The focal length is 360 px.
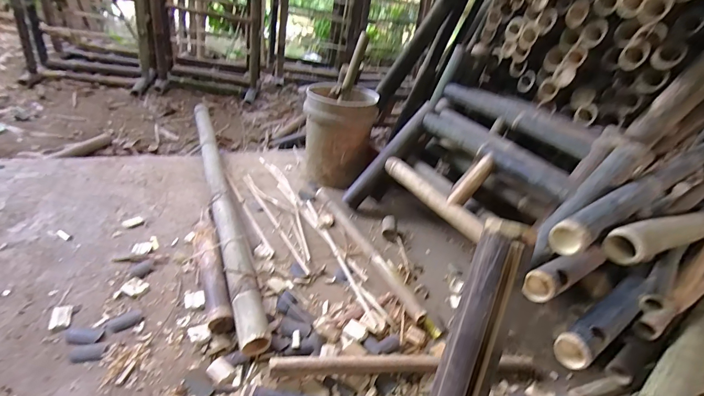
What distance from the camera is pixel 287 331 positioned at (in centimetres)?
88.7

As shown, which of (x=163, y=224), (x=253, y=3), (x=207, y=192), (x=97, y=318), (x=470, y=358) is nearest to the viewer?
(x=470, y=358)

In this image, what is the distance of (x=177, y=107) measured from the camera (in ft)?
7.638

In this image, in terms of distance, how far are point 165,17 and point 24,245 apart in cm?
183.4

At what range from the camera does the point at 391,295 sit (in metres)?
1.037

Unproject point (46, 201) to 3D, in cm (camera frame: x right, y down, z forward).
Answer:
(-96.6, 1.2, 113.8)

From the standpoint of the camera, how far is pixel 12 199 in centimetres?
112.6

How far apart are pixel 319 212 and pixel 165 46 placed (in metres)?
1.867

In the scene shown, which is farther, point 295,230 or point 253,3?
point 253,3

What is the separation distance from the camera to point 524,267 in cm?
36.0

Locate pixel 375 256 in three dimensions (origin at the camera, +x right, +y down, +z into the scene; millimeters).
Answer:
(75, 184, 1131)

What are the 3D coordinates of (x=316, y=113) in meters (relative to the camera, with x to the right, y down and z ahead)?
(-0.136, -0.325, 1.383)

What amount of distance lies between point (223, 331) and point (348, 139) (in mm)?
834

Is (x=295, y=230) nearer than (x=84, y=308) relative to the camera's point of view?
No

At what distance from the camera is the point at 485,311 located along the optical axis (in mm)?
358

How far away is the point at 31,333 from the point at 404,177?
1.062 m

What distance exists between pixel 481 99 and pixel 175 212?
3.806 feet

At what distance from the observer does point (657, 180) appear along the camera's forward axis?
0.918m

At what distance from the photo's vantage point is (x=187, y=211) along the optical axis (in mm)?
1221

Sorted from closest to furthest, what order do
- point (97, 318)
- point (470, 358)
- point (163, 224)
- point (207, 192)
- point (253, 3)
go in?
point (470, 358), point (97, 318), point (163, 224), point (207, 192), point (253, 3)

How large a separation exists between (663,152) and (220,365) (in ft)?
4.838

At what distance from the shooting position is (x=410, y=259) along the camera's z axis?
1186 millimetres
